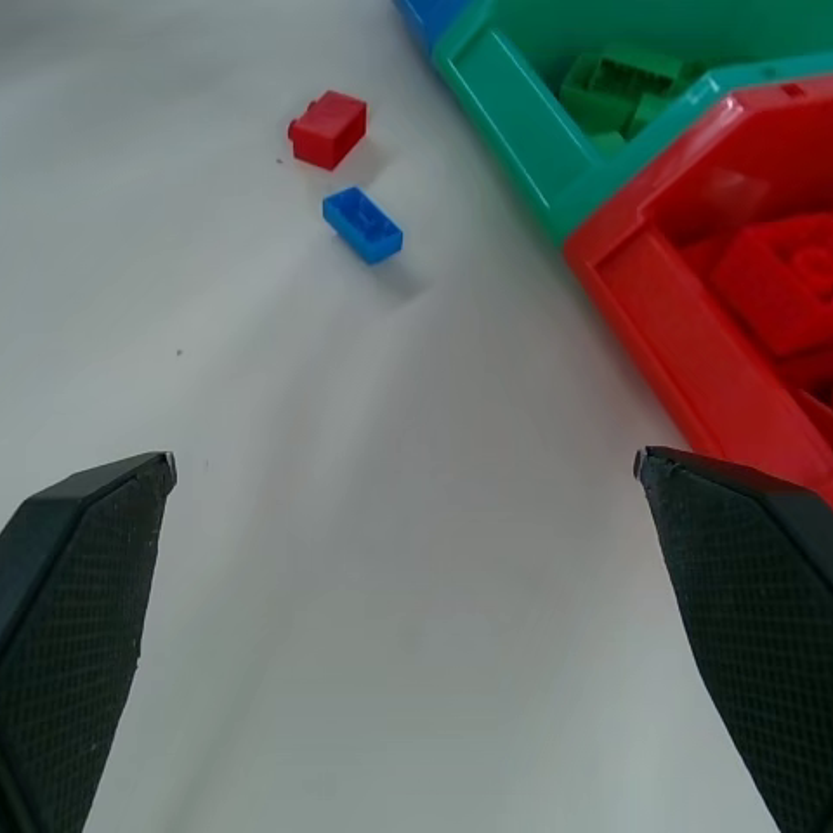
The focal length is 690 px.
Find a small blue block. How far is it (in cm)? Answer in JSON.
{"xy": [349, 212], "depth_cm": 25.2}
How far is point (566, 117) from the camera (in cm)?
23.4
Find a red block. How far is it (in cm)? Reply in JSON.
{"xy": [330, 129], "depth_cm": 27.3}
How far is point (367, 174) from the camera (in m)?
0.283
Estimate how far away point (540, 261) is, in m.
0.265
